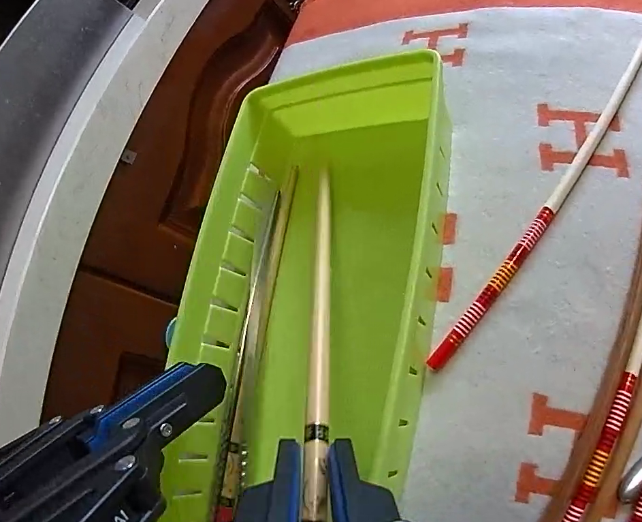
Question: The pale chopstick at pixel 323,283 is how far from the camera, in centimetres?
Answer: Approximately 15.5 centimetres

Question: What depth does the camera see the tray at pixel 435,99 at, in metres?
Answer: Approximately 0.168 metres

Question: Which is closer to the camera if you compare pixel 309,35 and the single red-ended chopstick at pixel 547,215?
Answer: The single red-ended chopstick at pixel 547,215

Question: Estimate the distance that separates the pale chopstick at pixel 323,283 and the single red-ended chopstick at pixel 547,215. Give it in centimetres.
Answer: Approximately 10.6 centimetres

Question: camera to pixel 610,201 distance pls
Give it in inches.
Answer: Approximately 6.2 inches

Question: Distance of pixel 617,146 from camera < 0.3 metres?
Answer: Yes

